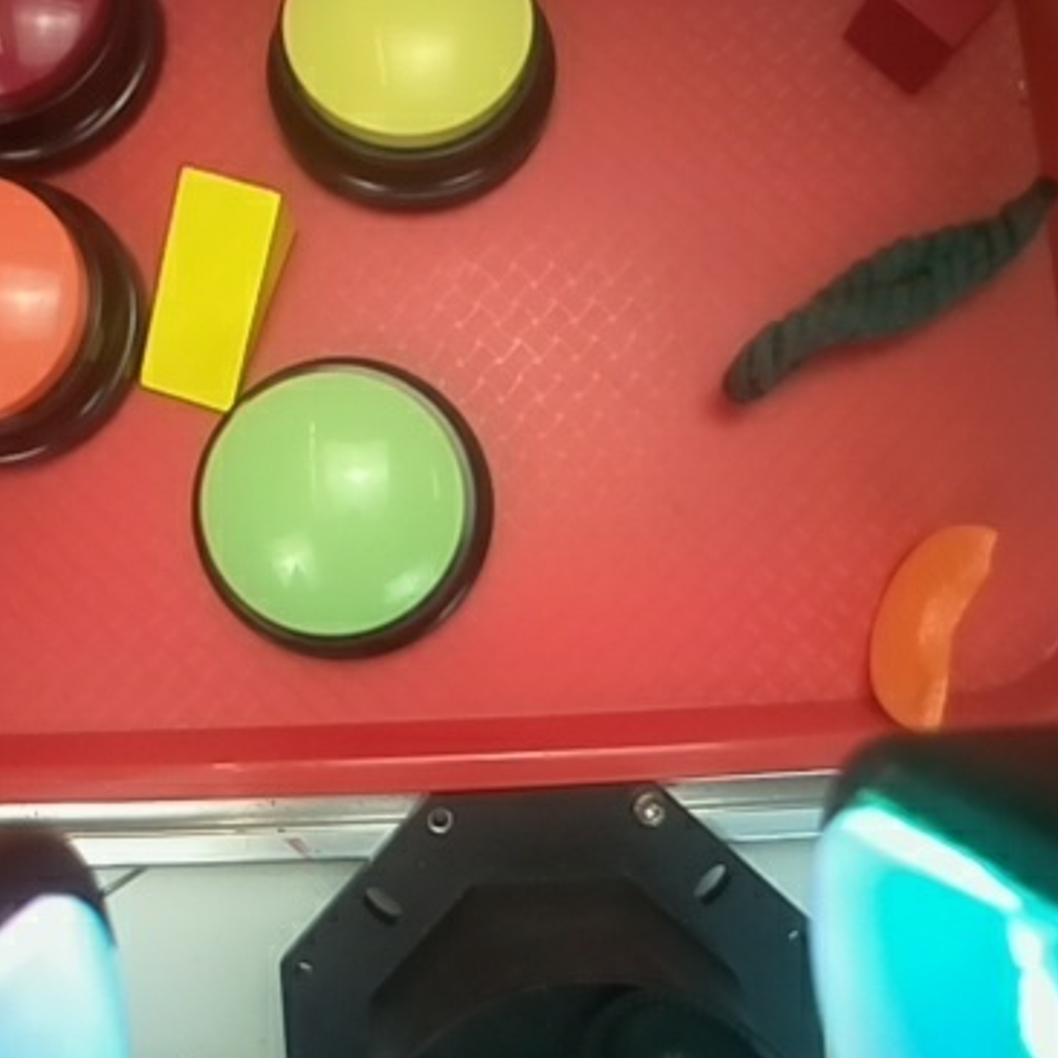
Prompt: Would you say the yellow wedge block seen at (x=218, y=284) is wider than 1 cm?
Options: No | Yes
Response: Yes

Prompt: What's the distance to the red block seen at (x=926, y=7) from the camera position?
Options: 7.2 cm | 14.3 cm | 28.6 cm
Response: 28.6 cm

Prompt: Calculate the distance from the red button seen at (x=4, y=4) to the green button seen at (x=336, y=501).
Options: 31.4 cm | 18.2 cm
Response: 18.2 cm

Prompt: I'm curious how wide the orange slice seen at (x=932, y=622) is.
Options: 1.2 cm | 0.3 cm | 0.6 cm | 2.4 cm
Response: 2.4 cm

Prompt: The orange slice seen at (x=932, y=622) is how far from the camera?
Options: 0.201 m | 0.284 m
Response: 0.284 m

